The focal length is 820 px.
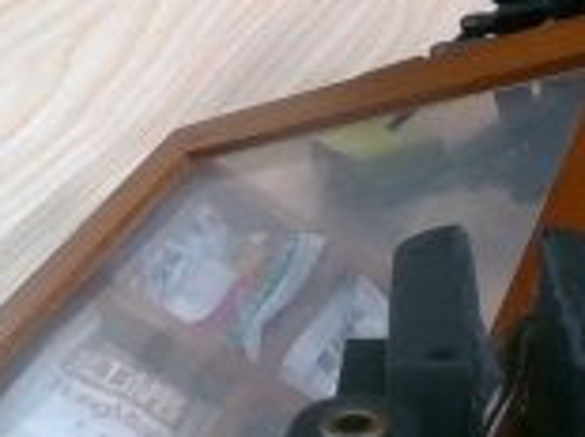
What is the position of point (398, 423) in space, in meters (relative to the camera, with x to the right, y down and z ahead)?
(0.009, 0.018, 0.071)

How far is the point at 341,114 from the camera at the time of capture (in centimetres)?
26.7

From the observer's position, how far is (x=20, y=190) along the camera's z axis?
1.139ft

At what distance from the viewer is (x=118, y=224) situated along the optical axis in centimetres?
29.4

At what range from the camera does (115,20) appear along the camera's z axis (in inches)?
16.46

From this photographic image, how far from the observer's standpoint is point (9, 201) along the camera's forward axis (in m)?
0.343

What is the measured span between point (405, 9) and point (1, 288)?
0.293m

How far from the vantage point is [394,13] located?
49.3cm

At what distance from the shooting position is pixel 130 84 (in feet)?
1.302

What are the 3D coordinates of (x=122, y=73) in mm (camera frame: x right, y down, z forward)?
(-77, -67, 399)

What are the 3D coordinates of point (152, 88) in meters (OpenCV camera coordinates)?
(-0.063, -0.060, 0.399)

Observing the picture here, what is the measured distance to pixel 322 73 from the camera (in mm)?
442

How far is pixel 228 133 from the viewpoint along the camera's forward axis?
0.305 meters
